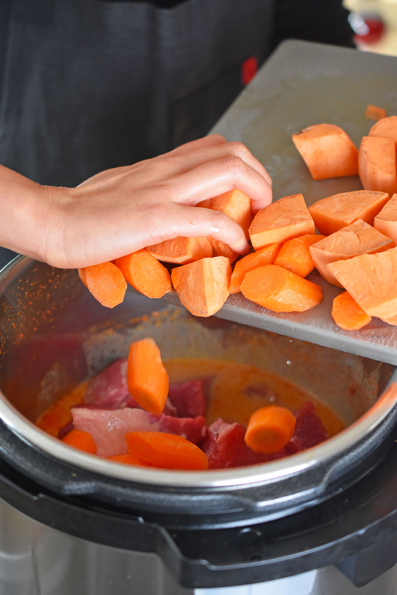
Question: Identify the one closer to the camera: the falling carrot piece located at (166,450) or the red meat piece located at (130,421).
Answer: The falling carrot piece sits closer.

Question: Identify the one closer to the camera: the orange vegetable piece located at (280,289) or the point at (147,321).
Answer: The orange vegetable piece located at (280,289) sits closer.

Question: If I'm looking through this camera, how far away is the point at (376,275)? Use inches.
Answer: Roughly 17.8 inches.

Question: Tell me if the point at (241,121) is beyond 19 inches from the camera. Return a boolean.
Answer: True

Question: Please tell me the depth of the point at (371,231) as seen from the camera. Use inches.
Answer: That's 18.9 inches.

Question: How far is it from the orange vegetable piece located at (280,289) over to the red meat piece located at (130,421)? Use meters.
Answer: About 0.144 meters.

